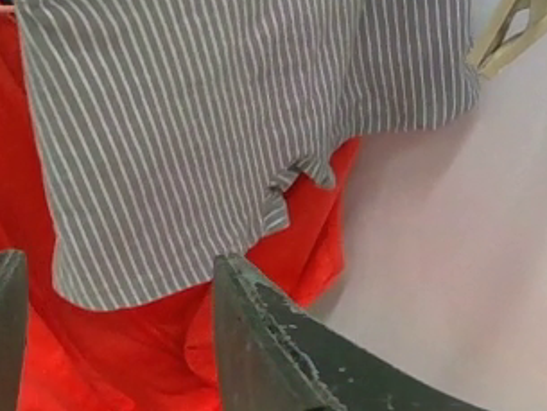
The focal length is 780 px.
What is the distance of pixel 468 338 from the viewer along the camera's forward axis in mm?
663

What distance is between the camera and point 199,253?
48.7cm

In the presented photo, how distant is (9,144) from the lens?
0.497 metres

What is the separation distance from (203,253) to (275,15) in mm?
152

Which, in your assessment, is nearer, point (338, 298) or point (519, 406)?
point (519, 406)

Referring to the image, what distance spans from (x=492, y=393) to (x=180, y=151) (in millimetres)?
370

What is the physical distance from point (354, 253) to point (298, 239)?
0.068 metres

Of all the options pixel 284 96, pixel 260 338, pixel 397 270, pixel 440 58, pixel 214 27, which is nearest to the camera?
pixel 260 338

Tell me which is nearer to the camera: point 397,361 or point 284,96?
point 284,96

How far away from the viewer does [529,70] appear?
22.14 inches

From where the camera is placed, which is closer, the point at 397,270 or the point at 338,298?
the point at 397,270

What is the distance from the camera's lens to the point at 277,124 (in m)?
0.494

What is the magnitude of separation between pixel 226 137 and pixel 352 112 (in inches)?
5.38

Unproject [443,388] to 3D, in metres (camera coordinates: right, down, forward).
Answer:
(0.137, 0.152, 0.694)

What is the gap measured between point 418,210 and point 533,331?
120 millimetres

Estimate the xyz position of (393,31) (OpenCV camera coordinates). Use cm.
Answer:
(7.7, -11.7, 54.1)

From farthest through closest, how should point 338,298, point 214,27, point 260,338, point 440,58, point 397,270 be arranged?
point 338,298 > point 397,270 > point 440,58 > point 214,27 > point 260,338

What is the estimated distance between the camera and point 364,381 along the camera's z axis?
8.7cm

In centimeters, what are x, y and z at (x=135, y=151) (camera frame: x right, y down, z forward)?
(-7.3, -2.8, 40.5)

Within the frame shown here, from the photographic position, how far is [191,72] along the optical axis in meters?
0.407

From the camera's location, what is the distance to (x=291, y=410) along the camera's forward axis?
0.260 feet

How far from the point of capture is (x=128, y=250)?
443mm

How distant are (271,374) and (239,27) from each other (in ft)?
1.158
